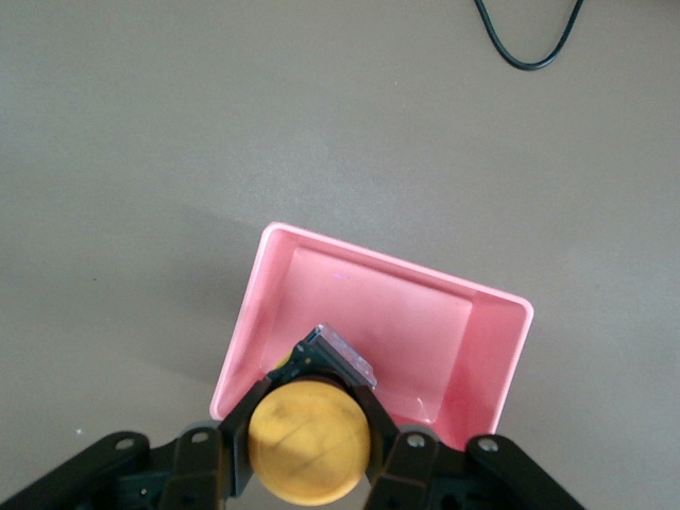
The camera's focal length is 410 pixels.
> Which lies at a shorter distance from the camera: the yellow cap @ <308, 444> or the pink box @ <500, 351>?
The yellow cap.
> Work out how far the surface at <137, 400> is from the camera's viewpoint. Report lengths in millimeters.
283 millimeters.
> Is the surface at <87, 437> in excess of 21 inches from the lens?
Nope.
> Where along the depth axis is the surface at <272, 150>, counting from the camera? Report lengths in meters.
0.280 meters.
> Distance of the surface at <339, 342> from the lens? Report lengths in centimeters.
19.0 centimeters.
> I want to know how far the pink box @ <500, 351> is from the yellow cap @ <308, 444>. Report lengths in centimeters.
14.5 centimeters.
